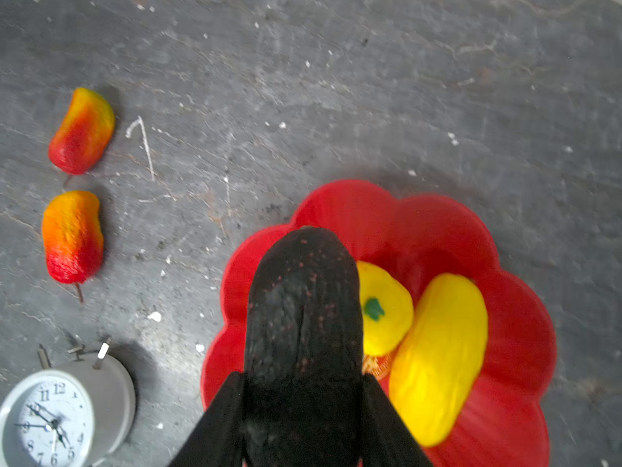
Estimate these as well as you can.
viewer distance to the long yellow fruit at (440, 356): 7.6 inches
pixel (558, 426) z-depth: 9.3 inches
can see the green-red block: no
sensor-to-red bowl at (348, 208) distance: 8.8 inches
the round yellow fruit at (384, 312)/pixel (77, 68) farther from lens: pixel (77, 68)
